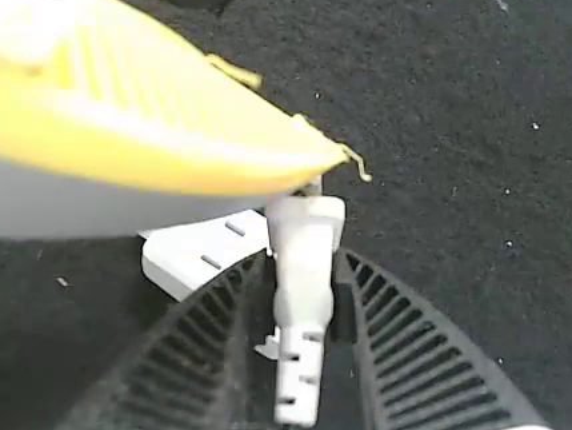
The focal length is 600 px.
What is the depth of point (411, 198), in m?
0.225
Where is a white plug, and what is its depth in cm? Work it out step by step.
Location: (306, 223)
Opposite edges: (306, 196), (306, 426)
Span in the image = 426 − 196 = 230 px
Real span ≈ 4.0 cm
Depth = focal length × real span / span in the image = 600 × 4.0 / 230 = 10.4 cm
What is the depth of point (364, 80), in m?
0.242
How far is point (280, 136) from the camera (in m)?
0.086
